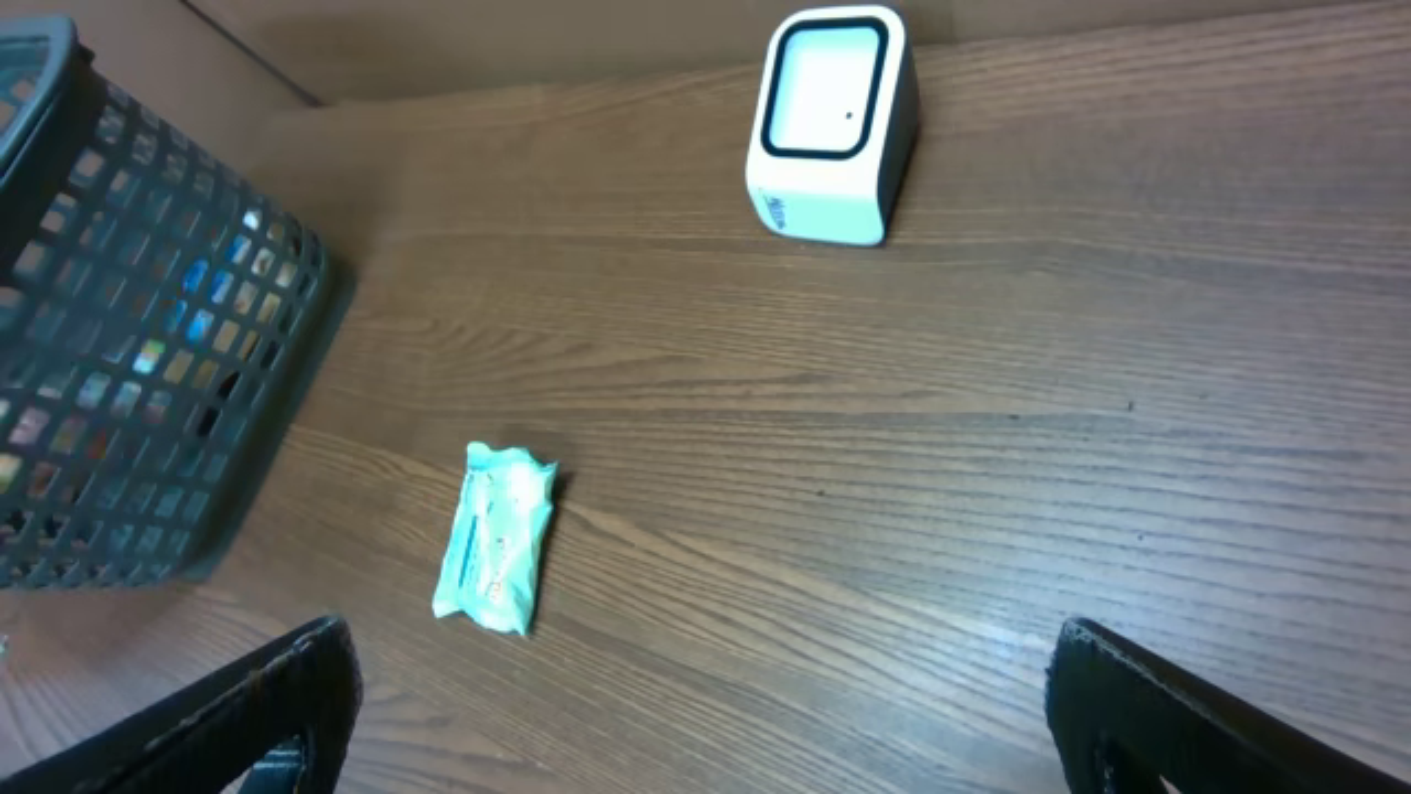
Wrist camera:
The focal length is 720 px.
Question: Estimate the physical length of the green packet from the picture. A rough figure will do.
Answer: 122 millimetres, roughly.

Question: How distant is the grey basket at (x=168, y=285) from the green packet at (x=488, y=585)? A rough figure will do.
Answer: Somewhere around 355 millimetres.

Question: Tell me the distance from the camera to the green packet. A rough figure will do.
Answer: Roughly 486 millimetres.

